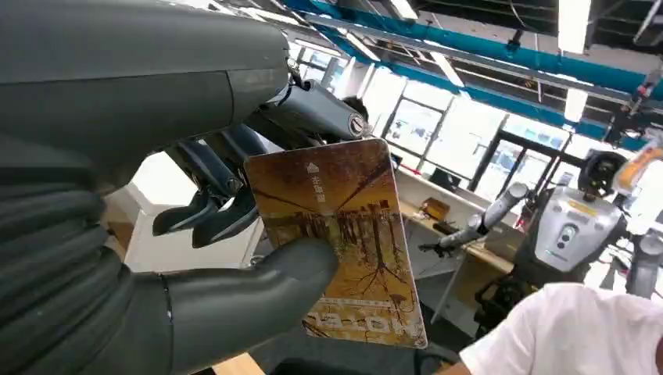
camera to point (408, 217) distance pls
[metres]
About 2.6 meters
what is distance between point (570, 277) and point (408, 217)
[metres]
About 1.2 meters
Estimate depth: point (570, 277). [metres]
About 1.6 meters
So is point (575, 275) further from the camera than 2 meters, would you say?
No
